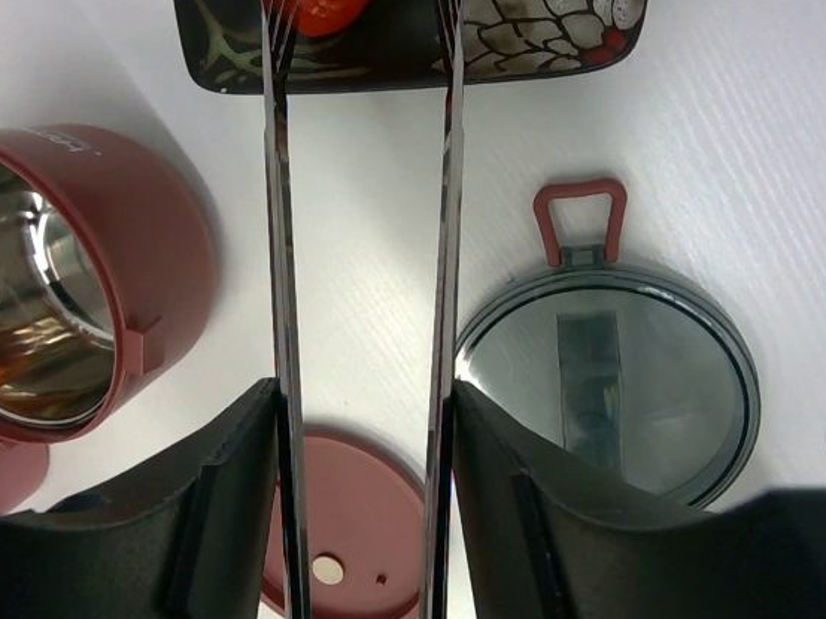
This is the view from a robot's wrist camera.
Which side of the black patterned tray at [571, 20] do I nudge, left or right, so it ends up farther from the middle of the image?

left

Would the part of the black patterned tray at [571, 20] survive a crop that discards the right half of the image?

no

